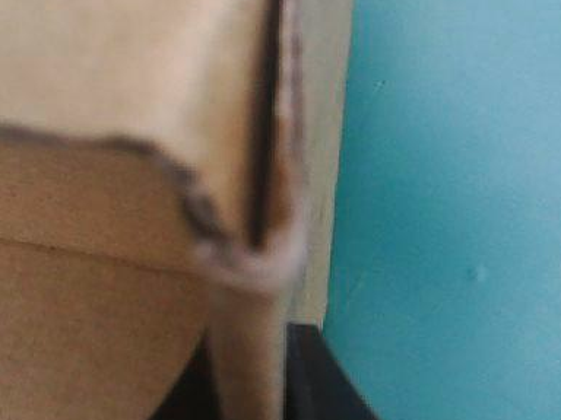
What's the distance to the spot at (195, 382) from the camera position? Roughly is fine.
97 millimeters.

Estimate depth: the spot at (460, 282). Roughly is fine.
226 millimeters.

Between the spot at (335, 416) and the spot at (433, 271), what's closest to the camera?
The spot at (335, 416).

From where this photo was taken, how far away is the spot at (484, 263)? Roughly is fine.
224 millimeters.

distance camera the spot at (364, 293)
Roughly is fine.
230 millimeters.

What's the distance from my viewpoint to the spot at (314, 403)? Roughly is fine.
93 millimeters.

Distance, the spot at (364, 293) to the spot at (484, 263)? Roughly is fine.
38 millimeters.

